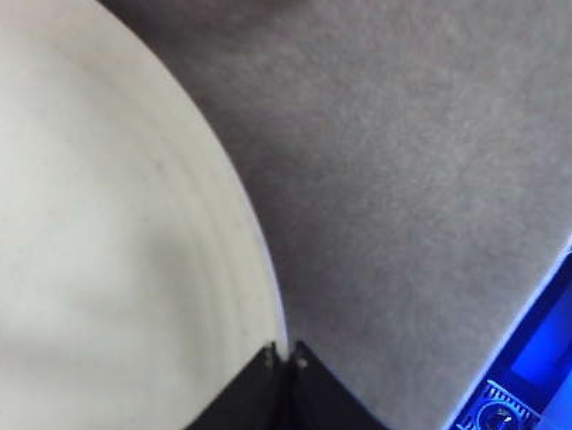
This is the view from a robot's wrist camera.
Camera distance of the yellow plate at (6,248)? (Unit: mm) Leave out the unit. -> 187
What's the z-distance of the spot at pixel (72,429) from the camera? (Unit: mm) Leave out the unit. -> 181
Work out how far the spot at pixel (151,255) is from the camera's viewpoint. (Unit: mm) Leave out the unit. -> 179
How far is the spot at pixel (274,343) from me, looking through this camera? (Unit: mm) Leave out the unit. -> 131
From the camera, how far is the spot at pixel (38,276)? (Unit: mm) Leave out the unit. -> 186
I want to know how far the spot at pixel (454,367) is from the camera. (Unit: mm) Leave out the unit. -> 234
